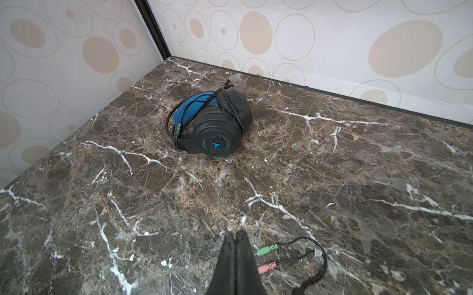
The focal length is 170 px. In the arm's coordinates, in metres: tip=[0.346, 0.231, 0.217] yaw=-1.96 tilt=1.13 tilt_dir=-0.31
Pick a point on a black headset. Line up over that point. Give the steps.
Black headset: pixel (212, 128)
Where the gripper would land: (255, 265)
Offset right in the image ≈ -0.059 m
Offset up in the image ≈ 0.194 m
Image right, in the arm's axes = (cos(yaw), sin(yaw)) = (cos(-1.96), sin(-1.96)) = (-0.379, -0.925)
Image up, in the arm's axes = (-sin(yaw), cos(yaw)) = (0.925, -0.379)
Move = offset right · image right + offset up · image up = -0.059 · (-0.379, -0.925) + 0.194 · (0.925, -0.379) = (0.202, -0.019) m
Target = tip + move = (0.346, 0.231) + (0.202, -0.019) = (0.548, 0.212) m
Length of the move = √(0.202² + (-0.019)²) = 0.203 m
Lined up to begin with (within 0.02 m)? 0.203 ≥ 0.02, so no
